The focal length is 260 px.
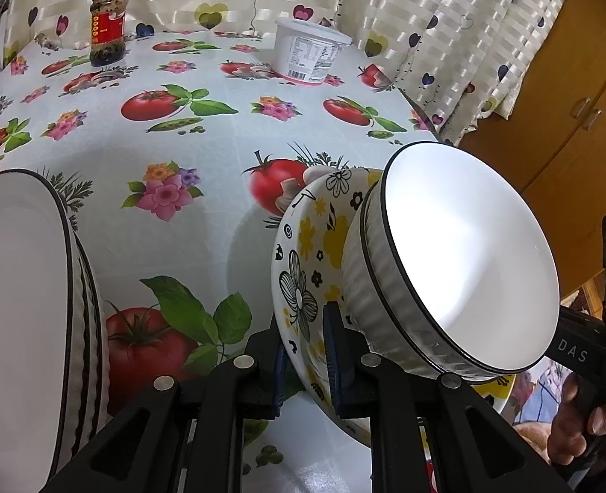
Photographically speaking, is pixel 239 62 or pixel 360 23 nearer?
pixel 239 62

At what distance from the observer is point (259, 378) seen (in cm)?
7.3

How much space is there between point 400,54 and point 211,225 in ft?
2.298

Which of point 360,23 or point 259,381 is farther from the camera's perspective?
point 360,23

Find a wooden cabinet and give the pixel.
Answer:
(563, 105)

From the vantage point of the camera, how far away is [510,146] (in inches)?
26.09

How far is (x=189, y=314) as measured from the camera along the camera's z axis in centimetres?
13.2

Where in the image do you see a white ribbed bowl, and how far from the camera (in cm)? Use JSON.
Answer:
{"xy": [464, 264], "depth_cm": 13.6}

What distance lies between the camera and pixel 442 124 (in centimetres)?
77.7

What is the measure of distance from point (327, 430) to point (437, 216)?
13.6 centimetres

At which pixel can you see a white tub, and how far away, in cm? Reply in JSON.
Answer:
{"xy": [310, 57], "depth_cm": 29.6}

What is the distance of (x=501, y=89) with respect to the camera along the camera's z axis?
57.2 cm

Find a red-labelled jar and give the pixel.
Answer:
[109,27]

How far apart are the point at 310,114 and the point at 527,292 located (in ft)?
0.925

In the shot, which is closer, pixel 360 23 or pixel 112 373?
pixel 112 373

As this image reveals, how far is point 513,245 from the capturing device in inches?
4.79

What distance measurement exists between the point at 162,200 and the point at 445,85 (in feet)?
3.005

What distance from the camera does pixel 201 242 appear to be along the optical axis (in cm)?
15.7

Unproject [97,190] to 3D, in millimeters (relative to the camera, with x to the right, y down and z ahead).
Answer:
(-154, -41, 148)

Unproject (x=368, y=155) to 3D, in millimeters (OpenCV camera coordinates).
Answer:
(71, -99, 269)

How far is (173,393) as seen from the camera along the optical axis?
0.060 metres

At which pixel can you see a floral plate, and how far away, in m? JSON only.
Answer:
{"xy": [306, 256], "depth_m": 0.128}
